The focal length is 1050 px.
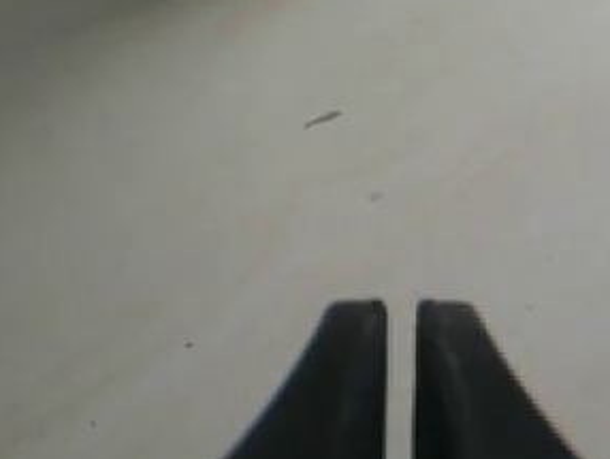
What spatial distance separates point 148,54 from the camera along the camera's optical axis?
0.358 metres

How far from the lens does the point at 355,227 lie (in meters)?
0.352

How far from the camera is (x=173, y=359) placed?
335 mm

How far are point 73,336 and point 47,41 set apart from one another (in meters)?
0.098

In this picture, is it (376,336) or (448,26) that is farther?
(448,26)

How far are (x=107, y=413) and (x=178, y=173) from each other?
76 mm

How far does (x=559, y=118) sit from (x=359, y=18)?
0.267 ft

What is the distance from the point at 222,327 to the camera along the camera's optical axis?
0.339 metres

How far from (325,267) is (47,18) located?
4.94 inches

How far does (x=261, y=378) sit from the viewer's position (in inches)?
13.26

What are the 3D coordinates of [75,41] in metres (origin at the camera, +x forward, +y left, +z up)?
(0.357, 0.077, 0.063)

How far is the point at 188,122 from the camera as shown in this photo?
354 mm

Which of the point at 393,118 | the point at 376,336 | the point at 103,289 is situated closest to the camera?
the point at 376,336

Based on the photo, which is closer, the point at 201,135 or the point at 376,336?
the point at 376,336

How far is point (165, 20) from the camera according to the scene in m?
0.362

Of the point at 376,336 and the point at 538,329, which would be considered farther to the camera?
the point at 538,329

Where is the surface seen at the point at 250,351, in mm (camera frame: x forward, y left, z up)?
(338, 17, -37)

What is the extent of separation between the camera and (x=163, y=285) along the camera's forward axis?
340 mm

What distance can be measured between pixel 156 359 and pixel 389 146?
10.3cm

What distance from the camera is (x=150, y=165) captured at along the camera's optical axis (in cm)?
34.9

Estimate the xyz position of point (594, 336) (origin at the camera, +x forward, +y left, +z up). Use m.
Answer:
(0.353, -0.097, -0.036)

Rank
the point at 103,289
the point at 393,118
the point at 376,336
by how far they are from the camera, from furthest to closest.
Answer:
the point at 393,118, the point at 103,289, the point at 376,336

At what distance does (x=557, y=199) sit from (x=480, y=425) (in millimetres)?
285
